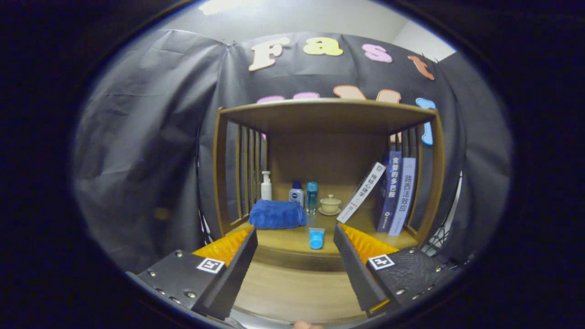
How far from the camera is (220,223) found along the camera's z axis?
0.336 m

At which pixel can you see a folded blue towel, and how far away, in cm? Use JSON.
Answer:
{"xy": [277, 213], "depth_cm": 41.4}

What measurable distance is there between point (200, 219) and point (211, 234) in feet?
0.403

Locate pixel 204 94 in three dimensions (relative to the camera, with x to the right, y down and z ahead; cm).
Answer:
(-50.9, -48.6, 60.9)

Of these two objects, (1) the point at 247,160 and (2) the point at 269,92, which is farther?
(2) the point at 269,92

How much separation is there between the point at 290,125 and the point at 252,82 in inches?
19.51

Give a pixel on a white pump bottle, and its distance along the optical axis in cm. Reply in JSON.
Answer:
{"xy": [266, 187], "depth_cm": 57.0}

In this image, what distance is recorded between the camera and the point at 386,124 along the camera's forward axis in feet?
1.269

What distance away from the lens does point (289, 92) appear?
648mm

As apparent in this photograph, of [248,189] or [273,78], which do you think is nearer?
[248,189]

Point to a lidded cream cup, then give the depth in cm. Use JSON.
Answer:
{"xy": [330, 204], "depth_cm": 50.8}

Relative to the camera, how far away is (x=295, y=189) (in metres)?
0.585

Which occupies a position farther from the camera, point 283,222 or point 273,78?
point 273,78

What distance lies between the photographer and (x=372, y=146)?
56.6 cm

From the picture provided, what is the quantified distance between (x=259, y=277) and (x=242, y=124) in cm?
53.6

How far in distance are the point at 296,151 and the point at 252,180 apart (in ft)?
0.777

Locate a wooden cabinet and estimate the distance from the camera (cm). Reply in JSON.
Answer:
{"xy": [327, 114], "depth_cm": 36.5}

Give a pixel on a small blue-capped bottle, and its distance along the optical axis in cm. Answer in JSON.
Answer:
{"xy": [296, 193], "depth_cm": 58.3}

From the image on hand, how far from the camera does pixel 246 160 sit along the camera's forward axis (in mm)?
471

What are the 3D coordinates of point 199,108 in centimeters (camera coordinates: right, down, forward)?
(-51.5, -38.2, 60.7)

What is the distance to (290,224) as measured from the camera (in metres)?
0.412

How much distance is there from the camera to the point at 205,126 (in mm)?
636
